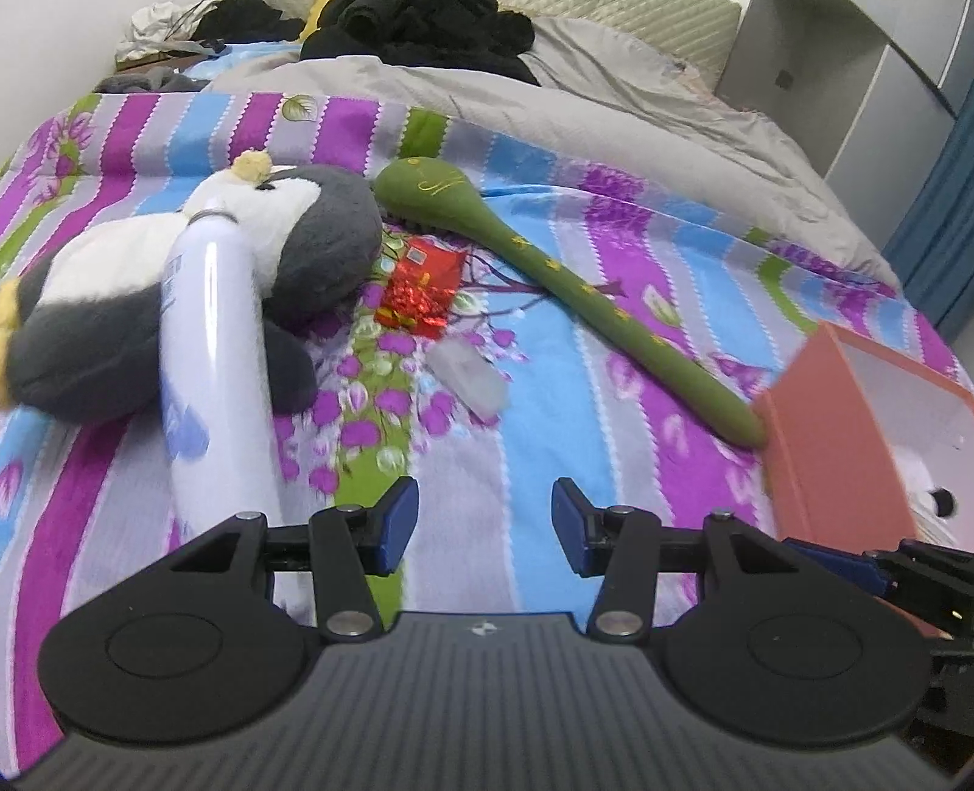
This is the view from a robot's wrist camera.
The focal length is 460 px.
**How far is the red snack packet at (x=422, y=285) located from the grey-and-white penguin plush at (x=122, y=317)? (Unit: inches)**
approx 9 in

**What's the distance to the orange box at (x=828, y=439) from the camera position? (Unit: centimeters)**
The camera is 26 cm from the orange box at (x=828, y=439).

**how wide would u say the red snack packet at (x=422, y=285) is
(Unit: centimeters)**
Close to 6 cm.

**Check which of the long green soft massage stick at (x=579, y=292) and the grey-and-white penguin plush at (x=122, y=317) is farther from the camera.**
Farther: the long green soft massage stick

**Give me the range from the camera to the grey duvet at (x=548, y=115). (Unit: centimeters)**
50 cm, roughly.

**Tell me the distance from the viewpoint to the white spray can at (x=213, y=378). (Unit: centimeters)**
Looks like 19 cm.

